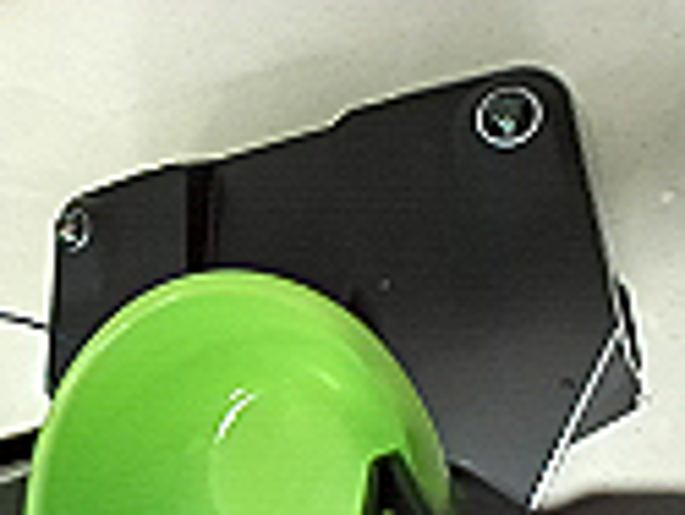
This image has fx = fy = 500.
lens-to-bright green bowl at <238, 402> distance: 17cm.
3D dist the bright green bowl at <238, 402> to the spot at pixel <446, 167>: 34cm.
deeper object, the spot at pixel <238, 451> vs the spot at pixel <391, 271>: The spot at pixel <391, 271>.
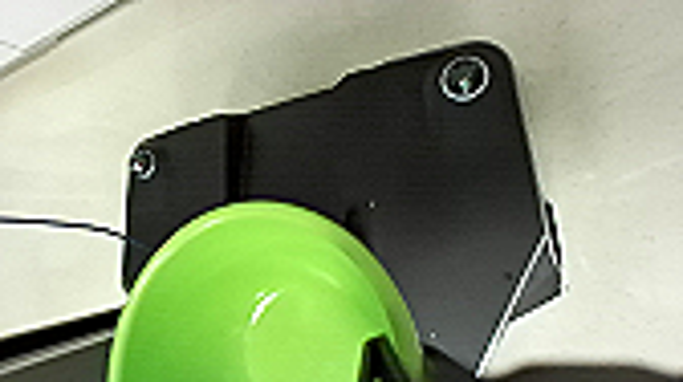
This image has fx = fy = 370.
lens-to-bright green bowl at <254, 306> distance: 18cm.
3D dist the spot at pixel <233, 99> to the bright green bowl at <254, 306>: 83cm.
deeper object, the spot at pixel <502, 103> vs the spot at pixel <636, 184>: The spot at pixel <636, 184>.
